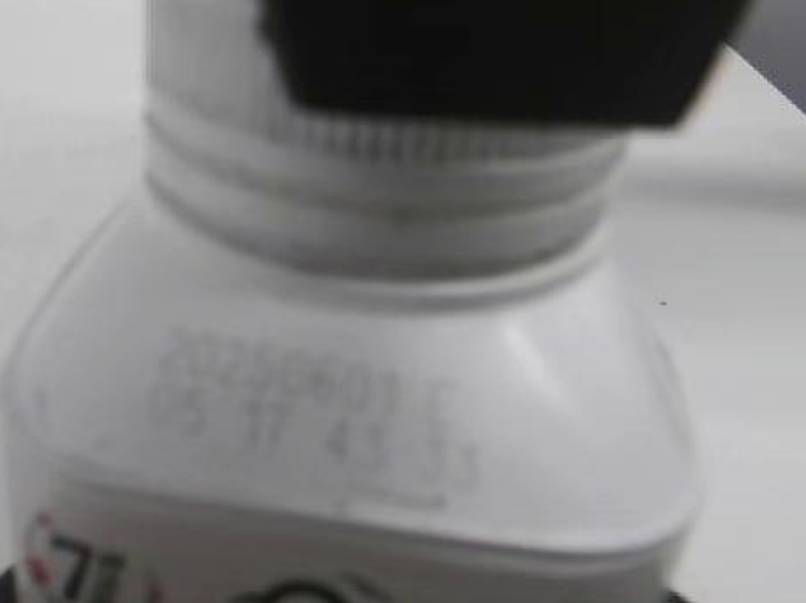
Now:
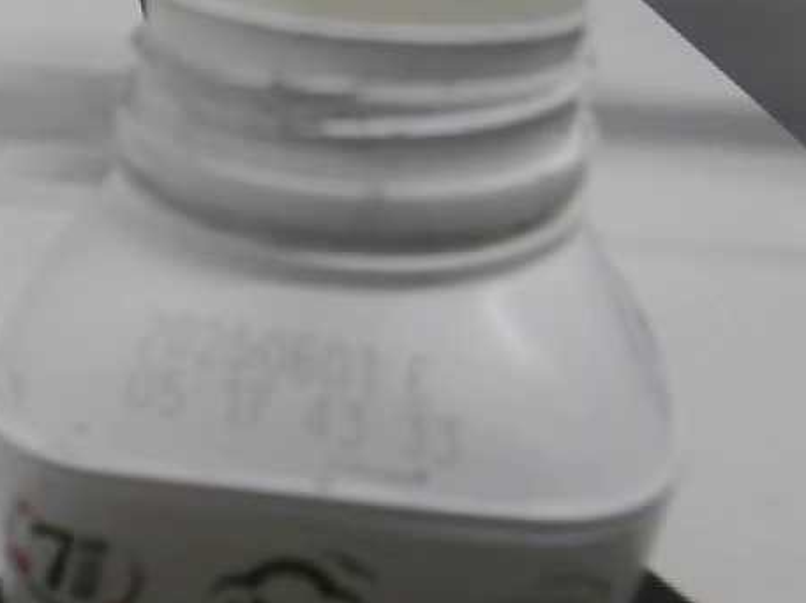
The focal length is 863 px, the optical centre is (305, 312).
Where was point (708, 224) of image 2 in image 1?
[774, 260]
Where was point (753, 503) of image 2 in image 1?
out of view
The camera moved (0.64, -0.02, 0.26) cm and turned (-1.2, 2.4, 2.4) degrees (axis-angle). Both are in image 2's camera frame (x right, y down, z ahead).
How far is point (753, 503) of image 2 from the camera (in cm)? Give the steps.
In image 1: out of view, so can't triangulate
Depth ≈ 16.8 cm
